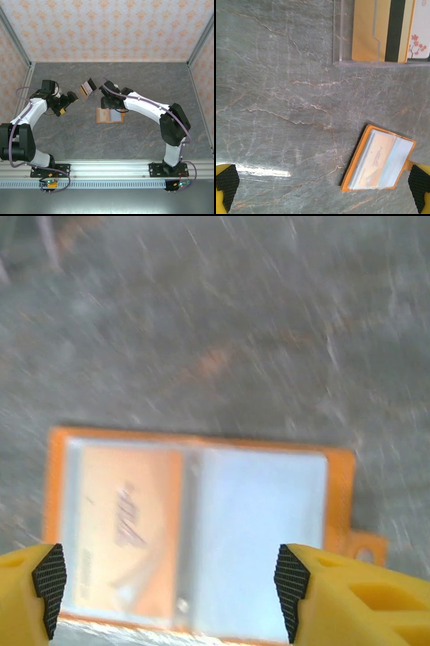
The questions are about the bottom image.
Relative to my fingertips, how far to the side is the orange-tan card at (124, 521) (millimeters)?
23 mm to the left
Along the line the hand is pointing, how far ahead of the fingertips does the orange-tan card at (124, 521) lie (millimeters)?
about 75 mm
